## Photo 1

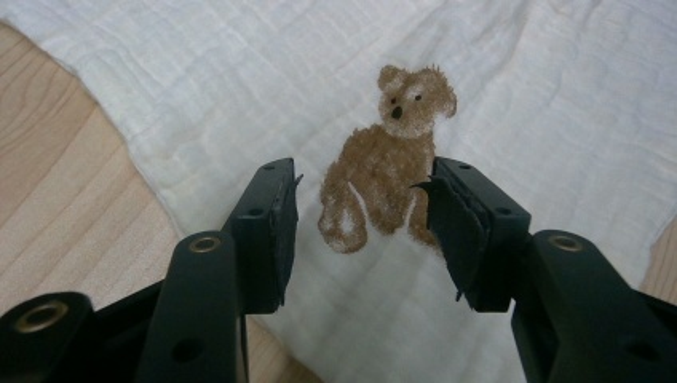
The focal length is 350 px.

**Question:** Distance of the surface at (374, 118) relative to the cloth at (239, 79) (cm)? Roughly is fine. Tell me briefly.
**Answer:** The distance is about 6 cm.

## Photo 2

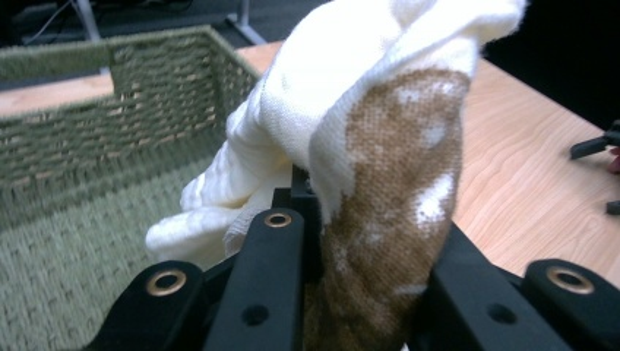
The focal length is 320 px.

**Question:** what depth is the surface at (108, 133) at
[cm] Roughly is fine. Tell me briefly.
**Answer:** The surface at (108, 133) sits about 29 cm away.

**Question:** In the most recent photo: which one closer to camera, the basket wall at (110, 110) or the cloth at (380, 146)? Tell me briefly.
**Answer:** Pretty sure it's the cloth.

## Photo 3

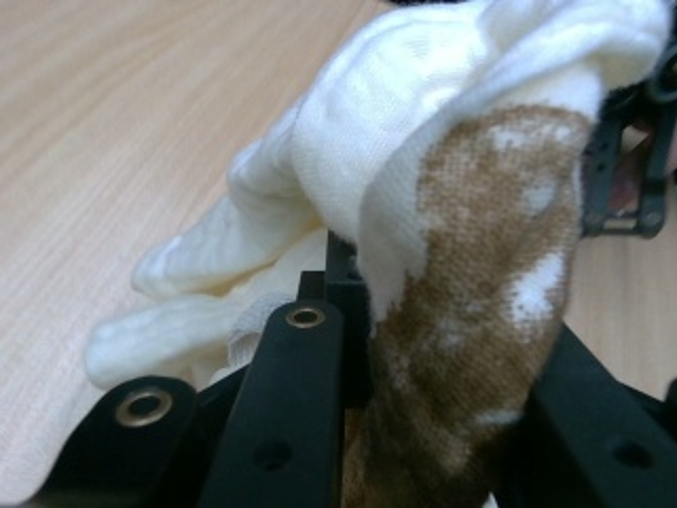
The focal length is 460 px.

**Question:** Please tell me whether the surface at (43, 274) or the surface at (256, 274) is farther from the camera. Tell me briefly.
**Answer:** The surface at (43, 274).

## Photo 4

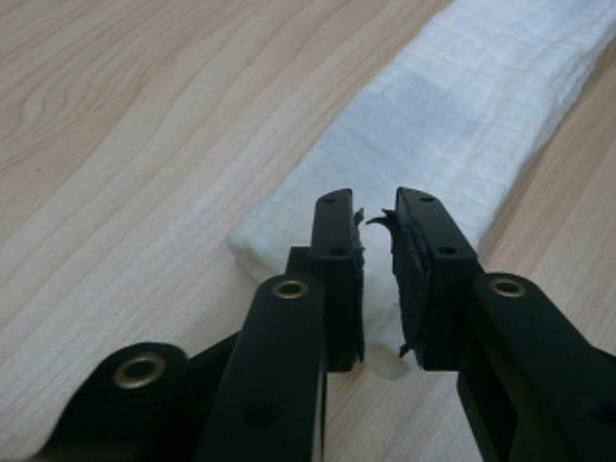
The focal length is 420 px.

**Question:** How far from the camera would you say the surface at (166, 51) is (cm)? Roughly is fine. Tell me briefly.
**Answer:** Roughly 19 cm from the viewpoint.

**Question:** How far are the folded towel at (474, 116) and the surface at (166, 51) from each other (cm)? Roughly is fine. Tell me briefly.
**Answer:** Around 14 cm, point to point.

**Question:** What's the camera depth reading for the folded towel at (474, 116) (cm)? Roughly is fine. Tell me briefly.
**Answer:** I'd say 18 cm.

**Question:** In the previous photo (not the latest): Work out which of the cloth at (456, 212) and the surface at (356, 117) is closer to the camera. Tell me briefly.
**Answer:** The nearer one is the cloth at (456, 212).

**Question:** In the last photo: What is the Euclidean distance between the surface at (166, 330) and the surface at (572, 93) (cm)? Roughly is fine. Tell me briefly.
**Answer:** Best guess: 21 cm.

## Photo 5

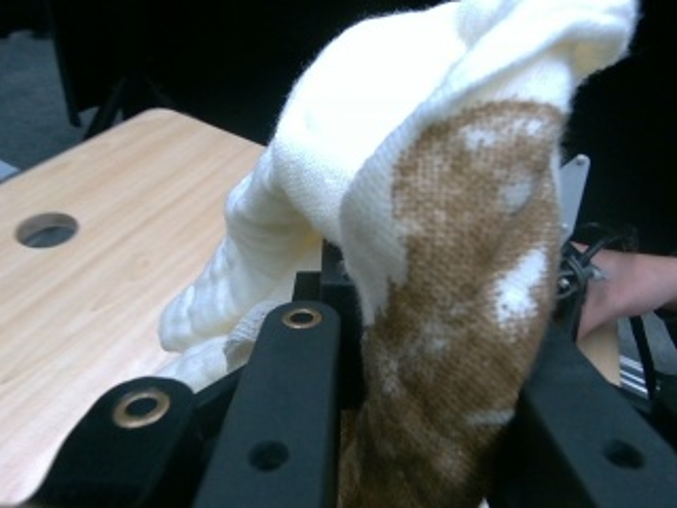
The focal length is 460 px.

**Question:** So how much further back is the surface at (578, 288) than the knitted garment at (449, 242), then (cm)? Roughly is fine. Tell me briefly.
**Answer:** Roughly 26 cm.

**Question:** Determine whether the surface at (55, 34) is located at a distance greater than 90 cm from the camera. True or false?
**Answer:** true

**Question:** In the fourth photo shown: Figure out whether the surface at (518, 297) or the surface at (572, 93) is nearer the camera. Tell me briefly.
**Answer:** The surface at (518, 297) is in front.

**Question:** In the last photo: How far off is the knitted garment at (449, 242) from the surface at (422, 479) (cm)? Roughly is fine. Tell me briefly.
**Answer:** Estimated: 4 cm.

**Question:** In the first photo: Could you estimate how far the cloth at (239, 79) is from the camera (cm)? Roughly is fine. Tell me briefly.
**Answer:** Its depth is about 14 cm.

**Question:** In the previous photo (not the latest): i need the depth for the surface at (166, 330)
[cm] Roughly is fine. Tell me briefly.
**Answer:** 14 cm, roughly.

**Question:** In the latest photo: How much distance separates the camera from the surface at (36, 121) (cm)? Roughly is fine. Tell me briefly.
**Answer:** That's 171 cm.

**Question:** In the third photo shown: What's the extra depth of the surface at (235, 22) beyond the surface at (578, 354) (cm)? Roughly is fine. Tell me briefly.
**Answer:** Depth difference is 24 cm.

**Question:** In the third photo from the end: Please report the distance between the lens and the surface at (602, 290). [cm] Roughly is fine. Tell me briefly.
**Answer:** 24 cm.

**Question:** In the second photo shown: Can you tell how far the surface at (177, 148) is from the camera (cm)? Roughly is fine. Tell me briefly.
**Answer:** Maybe 33 cm.

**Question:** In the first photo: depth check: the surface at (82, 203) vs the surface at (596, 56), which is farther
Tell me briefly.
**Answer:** The surface at (596, 56), it's more distant.

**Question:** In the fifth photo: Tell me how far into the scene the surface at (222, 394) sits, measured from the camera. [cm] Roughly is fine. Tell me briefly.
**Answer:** The depth is 7 cm.

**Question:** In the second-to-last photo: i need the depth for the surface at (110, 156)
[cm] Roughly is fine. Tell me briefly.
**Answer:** Around 17 cm.

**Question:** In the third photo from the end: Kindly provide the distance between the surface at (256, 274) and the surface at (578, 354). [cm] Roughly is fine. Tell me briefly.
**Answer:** Somewhere around 11 cm.

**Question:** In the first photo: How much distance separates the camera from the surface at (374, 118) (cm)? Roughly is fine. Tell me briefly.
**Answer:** I'd estimate 14 cm.

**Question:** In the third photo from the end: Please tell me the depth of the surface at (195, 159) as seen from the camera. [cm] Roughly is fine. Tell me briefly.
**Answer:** 23 cm or so.

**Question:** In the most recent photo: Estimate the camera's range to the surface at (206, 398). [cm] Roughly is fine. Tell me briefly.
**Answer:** 7 cm.

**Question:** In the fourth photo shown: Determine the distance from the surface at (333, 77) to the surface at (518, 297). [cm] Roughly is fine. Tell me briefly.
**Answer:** approx 15 cm

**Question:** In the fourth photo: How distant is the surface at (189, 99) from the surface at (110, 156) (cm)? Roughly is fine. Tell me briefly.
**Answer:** Close to 4 cm.

